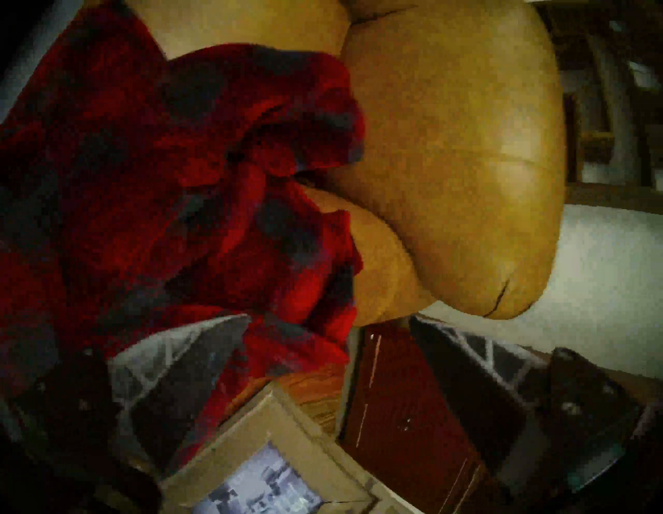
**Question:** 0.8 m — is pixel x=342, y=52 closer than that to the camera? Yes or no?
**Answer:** yes

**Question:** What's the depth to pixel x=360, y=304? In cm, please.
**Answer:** 46.8

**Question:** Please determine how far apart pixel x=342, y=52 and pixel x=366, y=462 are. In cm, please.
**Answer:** 188.0

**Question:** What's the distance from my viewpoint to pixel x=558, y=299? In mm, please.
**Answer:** 1045

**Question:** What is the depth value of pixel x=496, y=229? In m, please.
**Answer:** 0.425

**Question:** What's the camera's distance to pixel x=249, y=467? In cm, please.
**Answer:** 32.2

